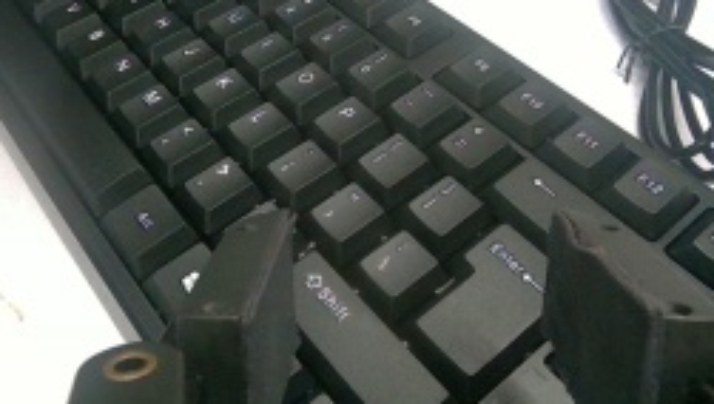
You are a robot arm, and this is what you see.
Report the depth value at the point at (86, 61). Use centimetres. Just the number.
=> 19
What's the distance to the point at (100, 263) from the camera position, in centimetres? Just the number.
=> 15
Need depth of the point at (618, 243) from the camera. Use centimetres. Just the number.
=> 9
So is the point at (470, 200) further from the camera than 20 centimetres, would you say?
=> No
